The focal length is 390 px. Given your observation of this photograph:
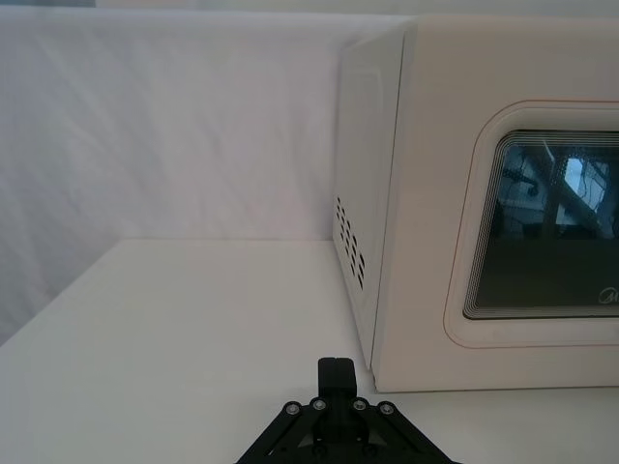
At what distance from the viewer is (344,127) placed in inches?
16.24

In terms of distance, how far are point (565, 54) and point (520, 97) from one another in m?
0.026

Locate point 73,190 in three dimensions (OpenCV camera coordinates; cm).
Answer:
(-31.3, -5.4, 49.7)

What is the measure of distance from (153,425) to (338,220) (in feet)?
0.973

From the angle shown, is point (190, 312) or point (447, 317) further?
point (190, 312)

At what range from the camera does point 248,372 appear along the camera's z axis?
292 millimetres

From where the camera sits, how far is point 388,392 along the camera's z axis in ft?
0.888

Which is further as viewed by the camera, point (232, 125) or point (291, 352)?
point (232, 125)

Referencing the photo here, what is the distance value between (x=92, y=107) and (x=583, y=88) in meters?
0.490

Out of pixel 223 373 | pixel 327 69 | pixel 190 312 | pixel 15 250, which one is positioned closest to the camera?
pixel 223 373

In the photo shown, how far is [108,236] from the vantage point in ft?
1.727

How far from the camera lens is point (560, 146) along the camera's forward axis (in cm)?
20.6

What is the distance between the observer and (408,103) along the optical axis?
0.613 feet

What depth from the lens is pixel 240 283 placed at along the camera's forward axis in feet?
1.390

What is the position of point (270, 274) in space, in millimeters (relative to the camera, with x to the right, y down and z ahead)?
(-50, 48, 446)

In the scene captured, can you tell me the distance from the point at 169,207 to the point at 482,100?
431 millimetres

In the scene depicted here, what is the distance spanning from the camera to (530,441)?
235 millimetres

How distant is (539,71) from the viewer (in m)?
0.184

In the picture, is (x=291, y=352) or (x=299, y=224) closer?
(x=291, y=352)

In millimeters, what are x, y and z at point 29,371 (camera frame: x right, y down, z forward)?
(-214, 105, 286)

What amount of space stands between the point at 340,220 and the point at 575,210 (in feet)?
0.805

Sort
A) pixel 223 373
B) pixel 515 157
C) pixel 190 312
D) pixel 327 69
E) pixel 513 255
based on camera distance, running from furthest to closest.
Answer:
pixel 327 69, pixel 190 312, pixel 223 373, pixel 513 255, pixel 515 157

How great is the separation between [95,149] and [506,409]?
0.513m
